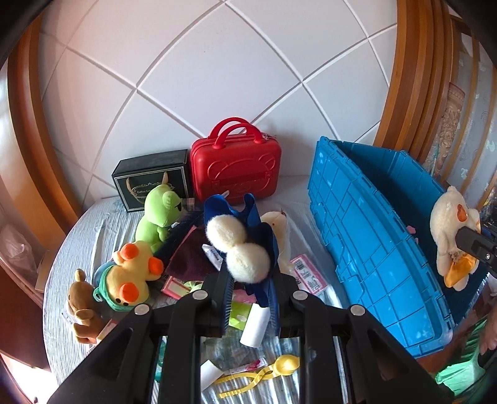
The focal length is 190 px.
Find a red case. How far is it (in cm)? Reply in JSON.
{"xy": [236, 165], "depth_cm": 57.4}
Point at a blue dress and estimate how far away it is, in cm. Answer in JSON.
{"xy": [239, 245], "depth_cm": 10.0}
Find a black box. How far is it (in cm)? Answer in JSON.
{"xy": [149, 180], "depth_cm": 58.1}
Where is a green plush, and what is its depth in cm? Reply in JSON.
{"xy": [160, 214], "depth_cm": 44.6}
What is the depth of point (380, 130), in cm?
67.8
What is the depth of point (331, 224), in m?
0.46
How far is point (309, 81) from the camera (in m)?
0.58
